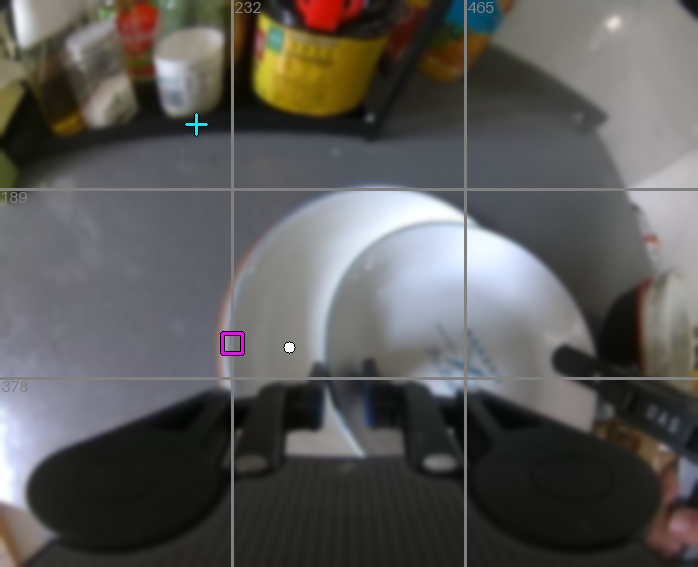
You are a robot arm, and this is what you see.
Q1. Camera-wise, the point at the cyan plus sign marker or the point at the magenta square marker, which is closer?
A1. The point at the magenta square marker.

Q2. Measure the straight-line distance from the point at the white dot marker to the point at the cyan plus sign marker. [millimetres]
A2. Approx. 187 millimeters.

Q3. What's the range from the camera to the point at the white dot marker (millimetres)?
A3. Approx. 171 millimeters.

